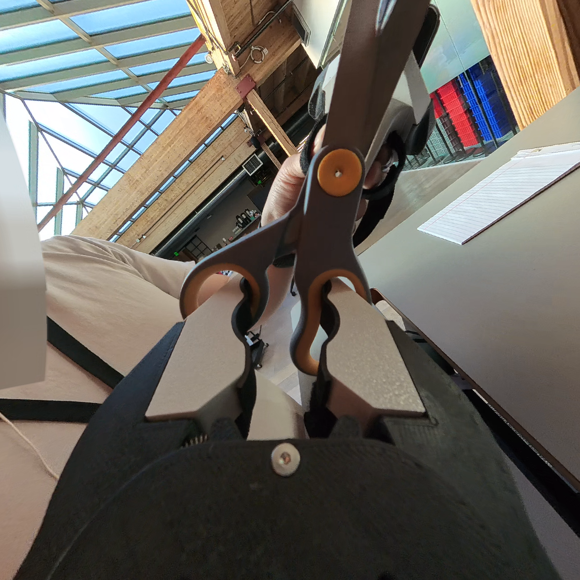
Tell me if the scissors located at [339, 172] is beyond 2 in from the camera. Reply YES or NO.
YES
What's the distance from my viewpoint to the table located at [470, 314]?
10.2 in
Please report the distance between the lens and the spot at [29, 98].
185.9 in
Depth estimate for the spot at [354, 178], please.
4.0 in
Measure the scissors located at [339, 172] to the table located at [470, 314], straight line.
9.6 in
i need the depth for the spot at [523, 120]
28.6 in
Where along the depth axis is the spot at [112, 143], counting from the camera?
178.0 in
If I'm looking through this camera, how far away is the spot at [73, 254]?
12.2 in
